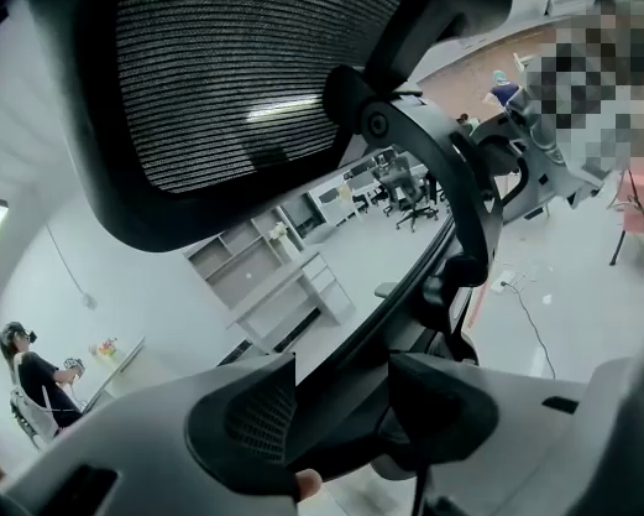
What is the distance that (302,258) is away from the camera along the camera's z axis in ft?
5.261

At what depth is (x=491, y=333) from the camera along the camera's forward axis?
2.511 feet

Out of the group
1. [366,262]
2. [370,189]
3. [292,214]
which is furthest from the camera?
[292,214]

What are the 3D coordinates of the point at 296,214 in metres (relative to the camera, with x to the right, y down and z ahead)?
(-0.681, -1.123, 4.802)

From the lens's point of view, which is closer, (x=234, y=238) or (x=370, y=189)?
(x=234, y=238)

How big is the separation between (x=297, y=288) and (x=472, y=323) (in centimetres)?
148.3

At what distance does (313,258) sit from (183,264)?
3.466ft

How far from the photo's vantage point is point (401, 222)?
2.724 metres

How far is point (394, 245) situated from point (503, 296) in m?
1.563

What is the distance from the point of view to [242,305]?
4.672 feet

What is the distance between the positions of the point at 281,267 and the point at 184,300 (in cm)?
87.2

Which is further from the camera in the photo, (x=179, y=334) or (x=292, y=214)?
(x=292, y=214)

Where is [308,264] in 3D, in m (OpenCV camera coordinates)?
(-0.110, 0.049, 1.493)

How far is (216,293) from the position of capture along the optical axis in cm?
148.2

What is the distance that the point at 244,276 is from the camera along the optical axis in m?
1.627

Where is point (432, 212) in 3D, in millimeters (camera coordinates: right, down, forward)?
(1591, -690, 2409)

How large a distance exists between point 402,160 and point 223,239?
2111mm

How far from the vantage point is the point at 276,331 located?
1665 millimetres

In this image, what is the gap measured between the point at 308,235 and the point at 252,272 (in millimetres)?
3402

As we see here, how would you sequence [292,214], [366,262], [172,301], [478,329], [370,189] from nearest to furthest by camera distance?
[478,329] → [172,301] → [366,262] → [370,189] → [292,214]

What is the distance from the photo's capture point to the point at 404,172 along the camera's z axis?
206.0 centimetres

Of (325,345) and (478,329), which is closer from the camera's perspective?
(478,329)

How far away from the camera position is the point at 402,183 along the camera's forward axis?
7.087 ft
